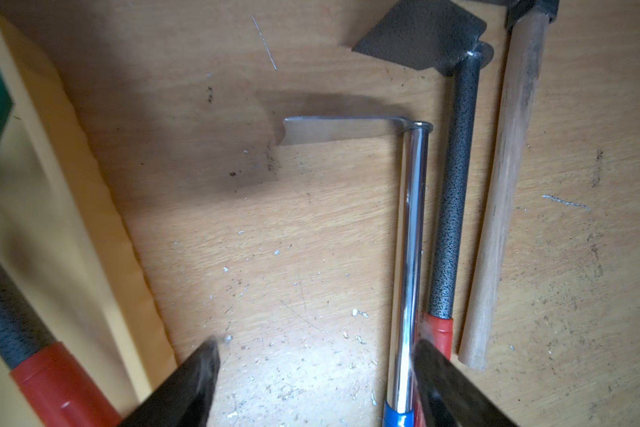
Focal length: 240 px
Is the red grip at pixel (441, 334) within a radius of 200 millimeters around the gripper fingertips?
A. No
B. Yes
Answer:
B.
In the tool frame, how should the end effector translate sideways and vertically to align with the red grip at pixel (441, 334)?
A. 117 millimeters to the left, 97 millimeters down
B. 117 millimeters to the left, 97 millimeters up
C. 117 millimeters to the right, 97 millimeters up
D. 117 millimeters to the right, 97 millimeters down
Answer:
D.
